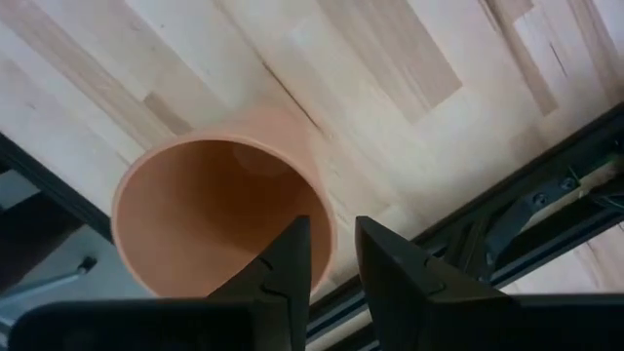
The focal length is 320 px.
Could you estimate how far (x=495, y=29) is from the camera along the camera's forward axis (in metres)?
0.20

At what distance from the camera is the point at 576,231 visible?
24.2 cm

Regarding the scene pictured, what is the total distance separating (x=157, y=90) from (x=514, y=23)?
0.795 ft

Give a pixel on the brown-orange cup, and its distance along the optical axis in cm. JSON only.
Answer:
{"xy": [219, 219], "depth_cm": 18.5}

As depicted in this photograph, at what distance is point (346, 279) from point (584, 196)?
20.1 centimetres

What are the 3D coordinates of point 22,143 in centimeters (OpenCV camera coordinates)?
(-21.7, -2.3, 23.8)

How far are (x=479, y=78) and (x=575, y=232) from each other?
0.470 ft

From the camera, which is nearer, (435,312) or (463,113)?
(435,312)

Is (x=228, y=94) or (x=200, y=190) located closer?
(x=200, y=190)

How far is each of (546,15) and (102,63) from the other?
0.29 m

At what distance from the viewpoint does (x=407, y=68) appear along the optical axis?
0.706 ft

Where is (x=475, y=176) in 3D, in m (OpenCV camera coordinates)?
(0.129, 0.002, 0.248)

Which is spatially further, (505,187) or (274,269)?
(505,187)

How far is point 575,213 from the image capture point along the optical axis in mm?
243

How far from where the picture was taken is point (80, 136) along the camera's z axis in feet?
0.77

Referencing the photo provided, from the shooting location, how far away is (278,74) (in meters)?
0.22

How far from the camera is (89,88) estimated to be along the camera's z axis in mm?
221

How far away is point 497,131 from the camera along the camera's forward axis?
0.764ft
